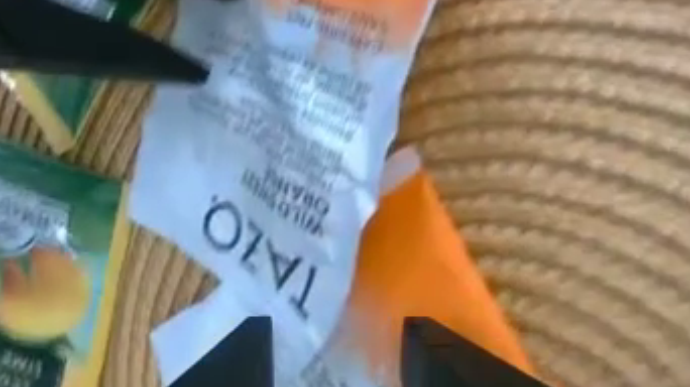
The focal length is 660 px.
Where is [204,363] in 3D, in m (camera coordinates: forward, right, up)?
(0.083, -0.018, -0.022)

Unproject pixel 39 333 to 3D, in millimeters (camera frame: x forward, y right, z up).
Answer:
(167, -82, -37)

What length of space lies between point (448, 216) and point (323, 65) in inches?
1.35

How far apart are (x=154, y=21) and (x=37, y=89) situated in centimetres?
4.3

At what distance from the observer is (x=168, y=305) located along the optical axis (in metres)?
0.145

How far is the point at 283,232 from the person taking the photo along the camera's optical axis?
124 mm

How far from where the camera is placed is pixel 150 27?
139mm

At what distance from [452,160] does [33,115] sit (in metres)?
0.110

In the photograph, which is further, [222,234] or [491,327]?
[222,234]

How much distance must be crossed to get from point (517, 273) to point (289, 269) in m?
0.041

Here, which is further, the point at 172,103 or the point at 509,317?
the point at 172,103

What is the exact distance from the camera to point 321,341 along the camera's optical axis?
0.406ft

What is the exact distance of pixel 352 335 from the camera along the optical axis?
121 millimetres

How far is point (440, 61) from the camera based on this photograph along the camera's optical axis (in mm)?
113

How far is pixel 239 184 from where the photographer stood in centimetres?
12.9

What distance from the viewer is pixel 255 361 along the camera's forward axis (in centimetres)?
8.5

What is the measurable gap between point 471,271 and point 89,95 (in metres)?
0.097

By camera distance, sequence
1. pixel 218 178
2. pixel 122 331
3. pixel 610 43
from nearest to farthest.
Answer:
1. pixel 610 43
2. pixel 218 178
3. pixel 122 331

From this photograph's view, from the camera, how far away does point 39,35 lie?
10.5cm

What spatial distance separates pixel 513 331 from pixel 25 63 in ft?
0.302

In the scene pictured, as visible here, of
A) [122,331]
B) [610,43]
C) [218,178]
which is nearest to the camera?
[610,43]

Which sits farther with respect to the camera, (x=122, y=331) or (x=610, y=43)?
(x=122, y=331)

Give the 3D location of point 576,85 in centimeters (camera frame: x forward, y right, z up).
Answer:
(10.4, 3.4, 1.6)
